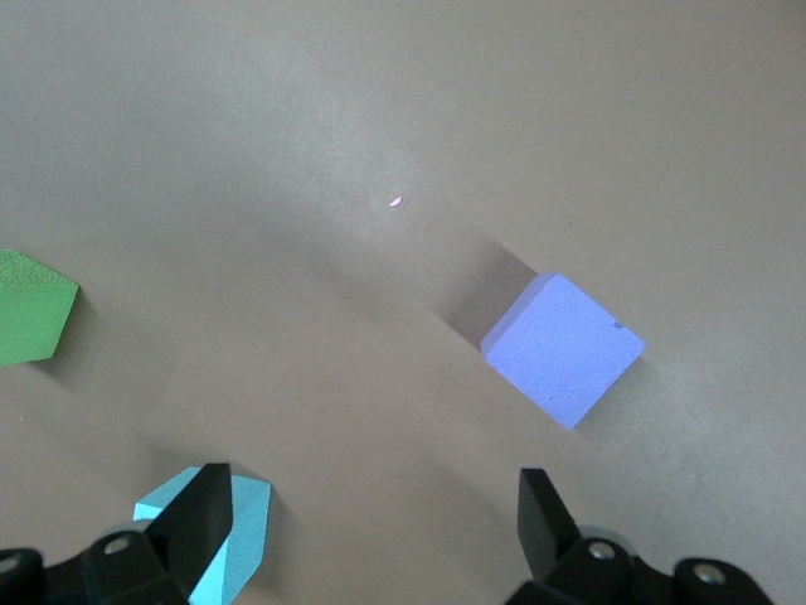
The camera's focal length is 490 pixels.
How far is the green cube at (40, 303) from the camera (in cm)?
35.6
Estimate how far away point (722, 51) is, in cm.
29.0
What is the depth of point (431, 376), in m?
0.323
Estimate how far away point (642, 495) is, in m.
0.308
